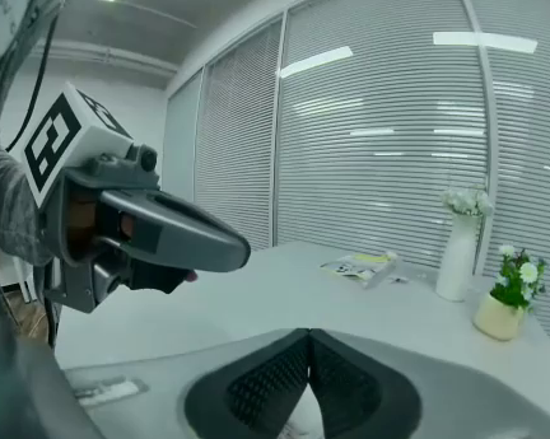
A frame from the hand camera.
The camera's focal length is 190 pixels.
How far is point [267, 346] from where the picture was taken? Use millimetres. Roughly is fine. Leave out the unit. 81
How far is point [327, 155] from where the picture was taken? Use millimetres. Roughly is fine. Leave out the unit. 952
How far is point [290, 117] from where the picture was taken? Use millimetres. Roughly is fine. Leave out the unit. 1096
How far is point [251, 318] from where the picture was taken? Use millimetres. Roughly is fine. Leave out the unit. 378
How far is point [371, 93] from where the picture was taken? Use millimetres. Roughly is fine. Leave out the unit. 768
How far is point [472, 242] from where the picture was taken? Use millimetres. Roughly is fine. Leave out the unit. 333
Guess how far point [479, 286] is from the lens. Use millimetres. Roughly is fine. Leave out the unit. 403
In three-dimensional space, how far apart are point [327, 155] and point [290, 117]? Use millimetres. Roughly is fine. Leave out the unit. 367
